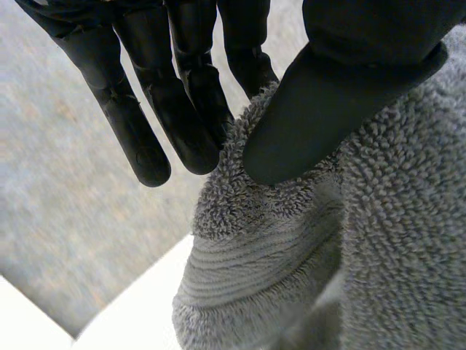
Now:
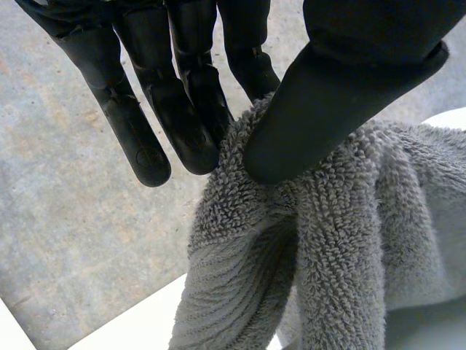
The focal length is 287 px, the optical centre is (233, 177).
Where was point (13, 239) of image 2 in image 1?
[15, 235]
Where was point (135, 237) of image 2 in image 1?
[129, 215]
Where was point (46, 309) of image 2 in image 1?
[62, 292]
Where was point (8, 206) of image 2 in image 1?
[3, 207]
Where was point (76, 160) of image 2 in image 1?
[57, 152]
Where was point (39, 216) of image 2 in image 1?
[35, 210]
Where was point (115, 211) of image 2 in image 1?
[105, 194]
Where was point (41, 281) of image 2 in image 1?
[51, 268]
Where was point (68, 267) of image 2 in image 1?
[72, 252]
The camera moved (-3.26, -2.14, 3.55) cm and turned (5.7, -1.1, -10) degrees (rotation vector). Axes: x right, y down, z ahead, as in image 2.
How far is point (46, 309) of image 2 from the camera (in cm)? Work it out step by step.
In image 1: (62, 292)
Lens distortion: small
Without the rotation = (62, 292) rotated by (-5.7, 1.1, 10) degrees = (42, 292)
Disparity in y = 292 - 309 = -17 px
Pixels from centre = 292 - 177 = 115 px
Depth = (focal length · move down - pixels from centre · move ahead) / disparity = (287 · (-2.14) - 115 · 3.55) / (-17) = (-614.18 - 408.25) / (-17) = -1022.43 / (-17) = 60.1 cm
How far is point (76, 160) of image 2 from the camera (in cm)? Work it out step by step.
In image 1: (57, 152)
Lens distortion: small
Without the rotation = (57, 152) rotated by (-5.7, 1.1, 10) degrees = (70, 152)
Disparity in y = 152 - 160 = -8 px, too small to triangulate
Estimated depth ≈ 60.6 cm
